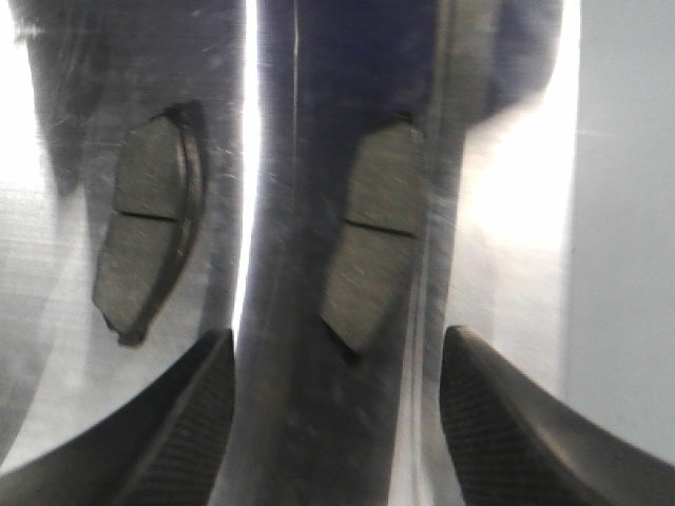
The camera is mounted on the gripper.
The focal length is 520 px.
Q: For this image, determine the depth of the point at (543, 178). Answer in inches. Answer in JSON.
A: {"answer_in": 9.1}
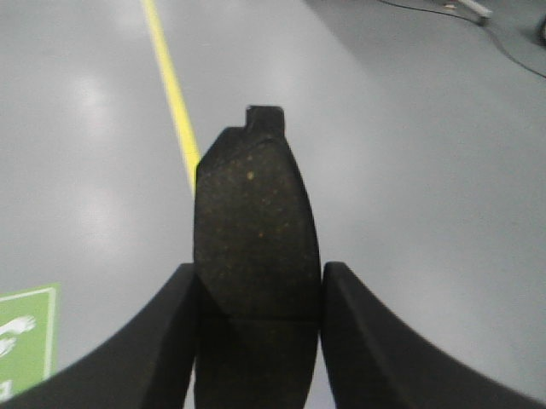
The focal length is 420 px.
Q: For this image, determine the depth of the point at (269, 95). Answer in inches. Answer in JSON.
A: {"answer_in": 80.0}
